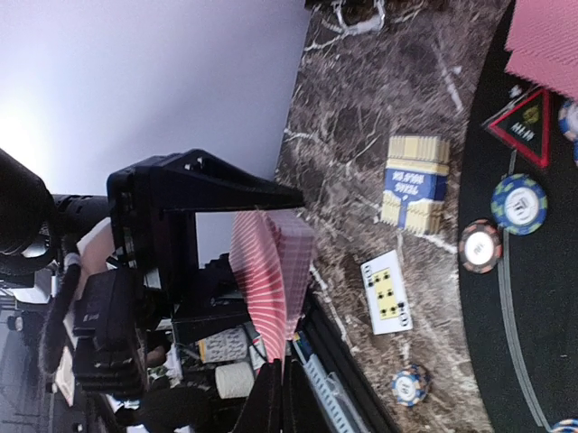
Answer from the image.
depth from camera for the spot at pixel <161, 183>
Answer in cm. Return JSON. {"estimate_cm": 13.9}
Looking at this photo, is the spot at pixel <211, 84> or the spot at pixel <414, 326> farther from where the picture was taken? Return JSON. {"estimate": "spot at pixel <211, 84>"}
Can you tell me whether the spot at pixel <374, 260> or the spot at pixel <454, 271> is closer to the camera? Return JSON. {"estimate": "spot at pixel <454, 271>"}
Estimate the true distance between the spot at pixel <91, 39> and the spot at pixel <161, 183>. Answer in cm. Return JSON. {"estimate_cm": 48.1}
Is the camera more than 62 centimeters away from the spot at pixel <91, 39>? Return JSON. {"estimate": false}
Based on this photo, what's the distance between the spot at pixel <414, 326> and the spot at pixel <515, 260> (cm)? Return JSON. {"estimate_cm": 13.1}
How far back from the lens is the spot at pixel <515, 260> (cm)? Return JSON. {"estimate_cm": 18.7}
